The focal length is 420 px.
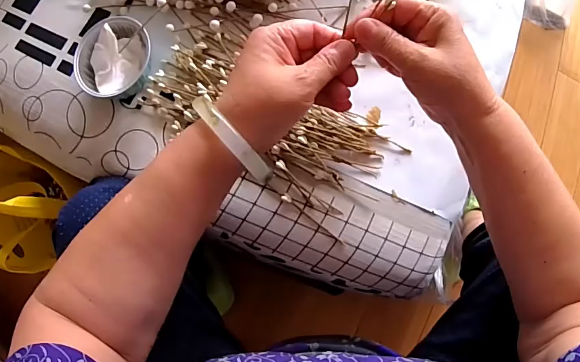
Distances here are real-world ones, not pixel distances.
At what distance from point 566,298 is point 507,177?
0.363 feet

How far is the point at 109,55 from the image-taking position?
0.364 m

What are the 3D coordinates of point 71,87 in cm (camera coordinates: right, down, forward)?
(-23.5, -8.9, 38.9)

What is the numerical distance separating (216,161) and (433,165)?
23.0 cm

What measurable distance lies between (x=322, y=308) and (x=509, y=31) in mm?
586

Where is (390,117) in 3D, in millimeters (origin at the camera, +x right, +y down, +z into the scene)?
(99, -62, 400)

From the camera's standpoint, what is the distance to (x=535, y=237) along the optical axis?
0.883 feet

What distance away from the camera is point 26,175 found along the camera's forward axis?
62.6 cm

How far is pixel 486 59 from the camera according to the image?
1.378 ft

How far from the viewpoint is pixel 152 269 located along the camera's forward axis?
27.7cm

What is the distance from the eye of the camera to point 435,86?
268 millimetres

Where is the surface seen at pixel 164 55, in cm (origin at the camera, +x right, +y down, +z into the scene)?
(-12.9, -12.1, 39.0)

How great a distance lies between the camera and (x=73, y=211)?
32.7 cm

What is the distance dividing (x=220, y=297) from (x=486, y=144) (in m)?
0.593

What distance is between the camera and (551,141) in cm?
81.6

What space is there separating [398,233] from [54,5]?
0.457 meters

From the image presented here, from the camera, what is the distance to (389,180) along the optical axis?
0.395 m
